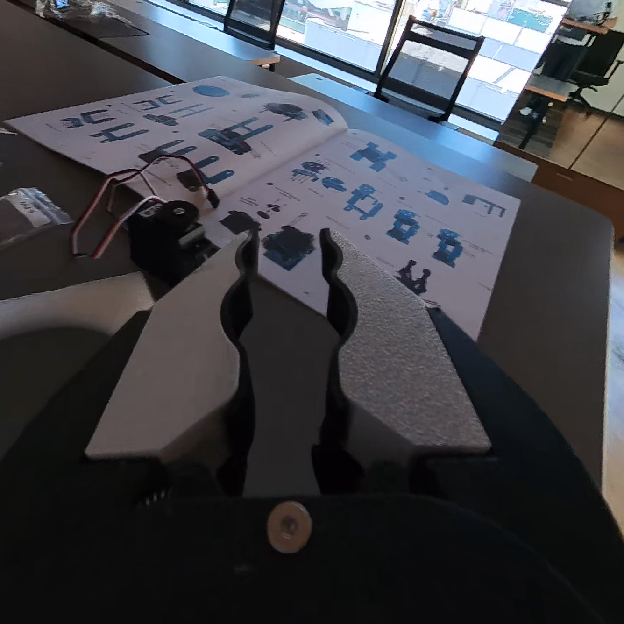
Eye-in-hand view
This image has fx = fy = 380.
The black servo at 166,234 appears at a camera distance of 19.3 centimeters.
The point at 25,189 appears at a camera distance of 23.2 centimeters.
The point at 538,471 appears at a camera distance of 6.6 centimeters.
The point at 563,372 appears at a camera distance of 24.6 centimeters.
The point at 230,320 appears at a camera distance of 9.6 centimeters.
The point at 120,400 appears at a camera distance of 7.3 centimeters.
